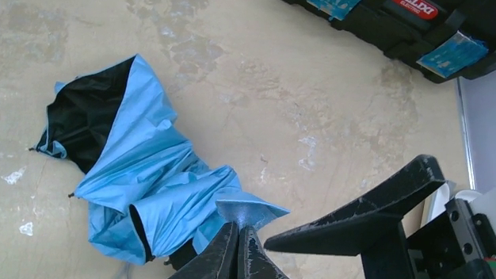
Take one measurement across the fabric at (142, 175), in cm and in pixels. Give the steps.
Real size: about 15.8 cm
Opposite edges: (88, 228), (184, 136)
Size in pixels = sqrt((184 - 88)^2 + (228 - 136)^2) = 133 px
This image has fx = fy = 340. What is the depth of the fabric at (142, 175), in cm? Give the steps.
Depth = focal length * real size / size in pixels = 340 * 15.8 / 133 = 40.4 cm
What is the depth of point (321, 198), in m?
0.580
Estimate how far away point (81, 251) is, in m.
0.459
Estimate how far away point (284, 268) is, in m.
0.547
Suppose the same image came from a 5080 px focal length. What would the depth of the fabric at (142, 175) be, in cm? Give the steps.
Depth = focal length * real size / size in pixels = 5080 * 15.8 / 133 = 603.5 cm
